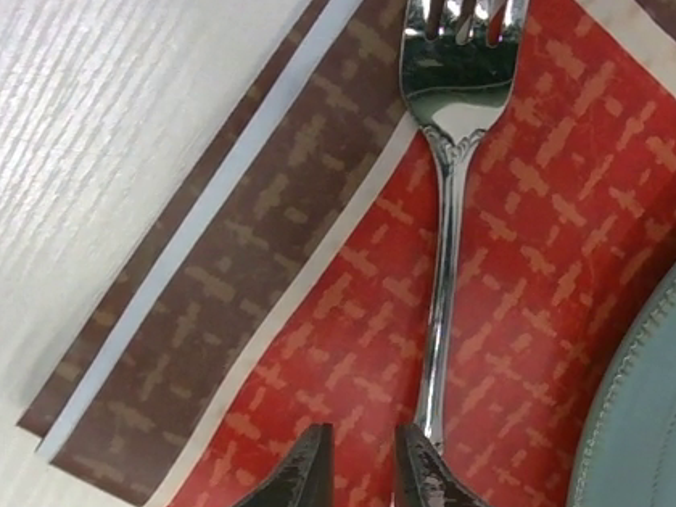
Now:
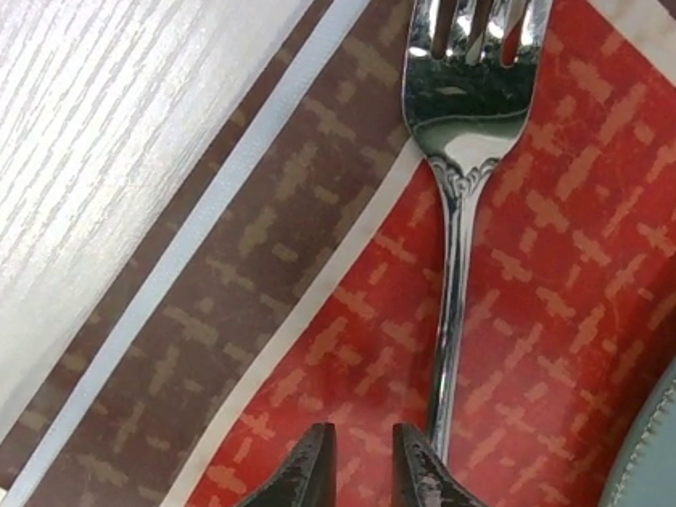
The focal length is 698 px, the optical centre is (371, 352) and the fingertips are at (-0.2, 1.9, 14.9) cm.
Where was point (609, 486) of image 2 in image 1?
[585, 433]
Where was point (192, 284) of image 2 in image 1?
[212, 244]
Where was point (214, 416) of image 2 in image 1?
[232, 366]
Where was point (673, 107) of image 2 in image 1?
[639, 82]
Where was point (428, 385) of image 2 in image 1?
[424, 339]
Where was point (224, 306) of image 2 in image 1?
[241, 265]
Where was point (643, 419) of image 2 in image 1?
[612, 370]
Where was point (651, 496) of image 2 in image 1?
[622, 442]
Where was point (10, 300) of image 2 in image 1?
[45, 262]
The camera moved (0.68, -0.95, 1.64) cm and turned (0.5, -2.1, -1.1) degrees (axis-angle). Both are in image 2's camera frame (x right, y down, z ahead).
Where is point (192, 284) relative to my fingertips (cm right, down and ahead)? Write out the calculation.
In image 1: (212, 244)
Lens distortion: small
Without the rotation = (212, 244) rotated by (-0.5, 2.1, 1.1) degrees = (241, 248)
Disparity in x = 241 - 192 = 49 px
Pixels from centre = 241 - 371 = -130 px
Depth = (focal length * move right - pixels from centre * move ahead) / disparity = (698 * 0.68 - (-130) * 1.64) / 49 = (474.64 - (-213.2)) / 49 = 687.84 / 49 = 14.0 cm
Right of the camera = (x - centre x) * depth / focal length = (192 - 371) * 14.0 / 698 = -3.6 cm
Down from the camera = (y - centre y) * depth / focal length = (284 - 352) * 14.0 / 698 = -1.4 cm
Offset = (right, down, depth) - fingertips = (-3.6, -1.4, 14.0) - (-0.2, 1.9, 14.9) = (-3.4, -3.3, -0.9) cm
Between the fingers? no
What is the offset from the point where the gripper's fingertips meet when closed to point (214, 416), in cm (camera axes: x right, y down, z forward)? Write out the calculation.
In image 1: (232, 366)
Lens distortion: small
Without the rotation = (232, 366) rotated by (-0.5, 2.1, 1.1) degrees = (258, 370)
Disparity in y = 370 - 416 = -46 px
Pixels from centre = 370 - 352 = 18 px
Depth = (focal length * move down - pixels from centre * move ahead) / disparity = (698 * (-0.95) - 18 * 1.64) / (-46) = (-663.1 - 29.52) / (-46) = -692.62 / (-46) = 15.1 cm
Right of the camera = (x - centre x) * depth / focal length = (214 - 371) * 15.1 / 698 = -3.4 cm
Down from the camera = (y - centre y) * depth / focal length = (416 - 352) * 15.1 / 698 = 1.4 cm
Offset = (right, down, depth) - fingertips = (-3.4, 1.4, 15.1) - (-0.2, 1.9, 14.9) = (-3.2, -0.5, 0.2) cm
Between the fingers? maybe
